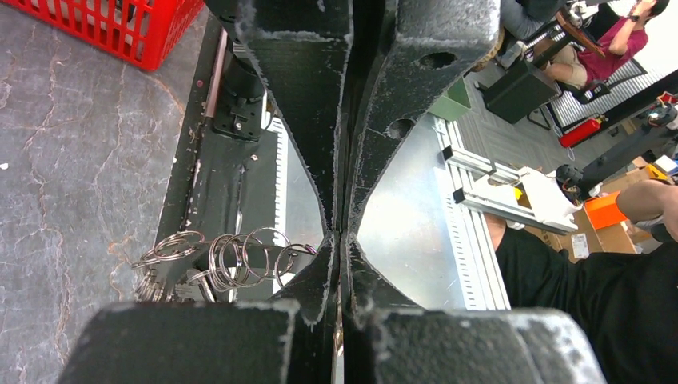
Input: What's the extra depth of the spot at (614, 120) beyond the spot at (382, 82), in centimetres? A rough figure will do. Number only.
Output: 317
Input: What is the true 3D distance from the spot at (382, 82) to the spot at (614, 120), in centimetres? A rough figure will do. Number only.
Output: 413
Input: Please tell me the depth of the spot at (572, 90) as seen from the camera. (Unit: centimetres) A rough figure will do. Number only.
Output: 322
